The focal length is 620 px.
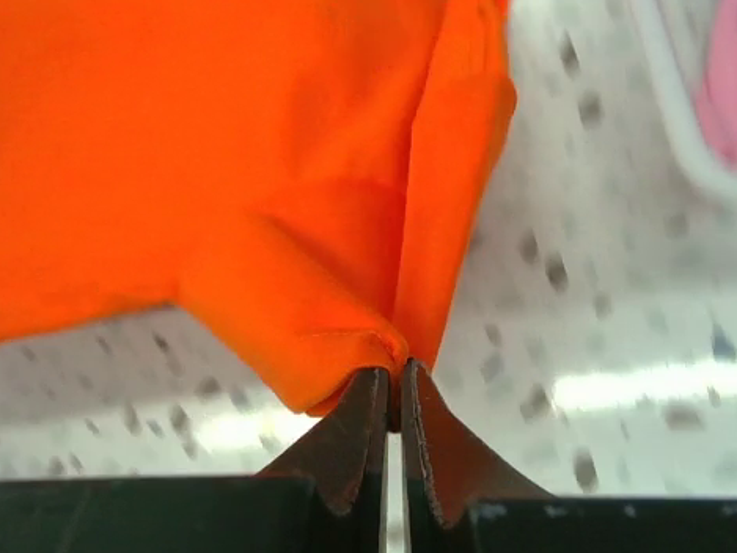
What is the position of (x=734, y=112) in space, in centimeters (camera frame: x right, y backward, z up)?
(21.8, -35.8, 9.8)

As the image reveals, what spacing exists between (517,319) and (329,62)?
0.631ft

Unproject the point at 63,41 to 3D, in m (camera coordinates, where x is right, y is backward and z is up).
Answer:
(-0.172, -0.360, 0.132)

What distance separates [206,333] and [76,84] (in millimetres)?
190

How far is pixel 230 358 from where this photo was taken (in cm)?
45.2

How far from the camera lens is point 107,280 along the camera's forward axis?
320 millimetres

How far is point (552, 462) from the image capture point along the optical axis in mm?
356

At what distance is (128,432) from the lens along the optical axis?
46.3cm

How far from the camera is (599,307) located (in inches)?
14.76

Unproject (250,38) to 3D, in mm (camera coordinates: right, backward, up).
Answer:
(-62, -333, 125)

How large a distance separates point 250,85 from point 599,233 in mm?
229

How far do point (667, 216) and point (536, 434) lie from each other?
0.159m

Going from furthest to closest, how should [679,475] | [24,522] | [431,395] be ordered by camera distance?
[679,475], [431,395], [24,522]

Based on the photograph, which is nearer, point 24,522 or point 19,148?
point 24,522

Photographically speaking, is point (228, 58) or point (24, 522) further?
point (228, 58)

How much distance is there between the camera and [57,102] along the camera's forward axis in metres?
0.356

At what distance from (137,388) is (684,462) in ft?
1.243

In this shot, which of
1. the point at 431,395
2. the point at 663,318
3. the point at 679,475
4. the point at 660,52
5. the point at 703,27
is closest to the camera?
the point at 431,395

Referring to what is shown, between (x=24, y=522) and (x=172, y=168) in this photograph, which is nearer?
(x=24, y=522)

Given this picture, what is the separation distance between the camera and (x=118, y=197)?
33.2 cm

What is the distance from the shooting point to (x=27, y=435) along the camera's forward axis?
0.494 meters

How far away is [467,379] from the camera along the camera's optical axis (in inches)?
15.32

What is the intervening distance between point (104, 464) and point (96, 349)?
91mm
